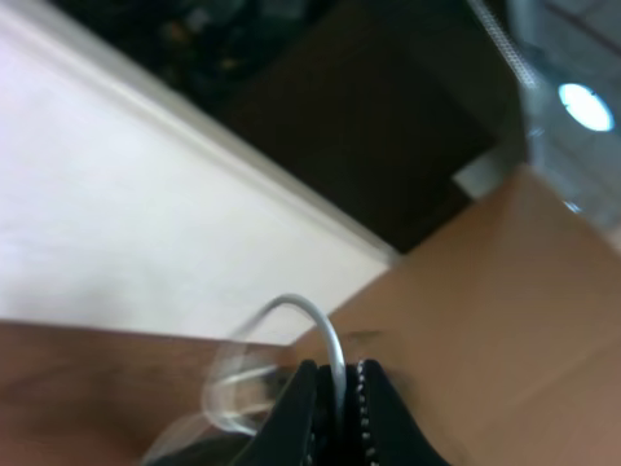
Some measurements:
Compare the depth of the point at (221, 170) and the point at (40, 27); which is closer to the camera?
the point at (40, 27)
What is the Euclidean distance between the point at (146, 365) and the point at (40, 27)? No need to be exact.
~21 in
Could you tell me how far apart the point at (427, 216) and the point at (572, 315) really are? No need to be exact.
~15 in
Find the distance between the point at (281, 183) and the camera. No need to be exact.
~26 in
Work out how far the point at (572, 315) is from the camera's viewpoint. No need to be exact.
~32 in
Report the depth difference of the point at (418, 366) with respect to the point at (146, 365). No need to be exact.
~9 in
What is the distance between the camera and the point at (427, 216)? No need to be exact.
~41 in
